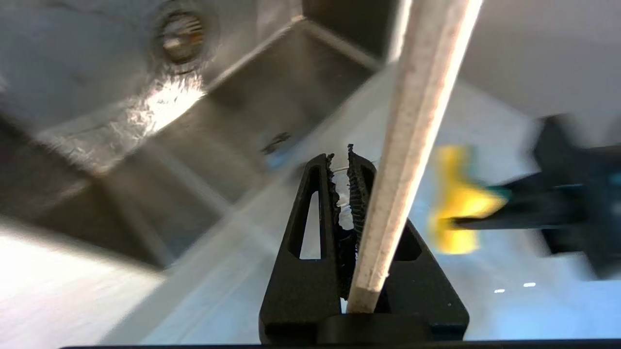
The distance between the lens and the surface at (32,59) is 359 millimeters.
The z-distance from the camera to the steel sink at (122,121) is 483 millimeters.
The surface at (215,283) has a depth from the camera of 532 millimeters.
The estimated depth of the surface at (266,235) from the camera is 560 millimeters.
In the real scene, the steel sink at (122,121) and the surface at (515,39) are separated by 709 millimeters, point to point.
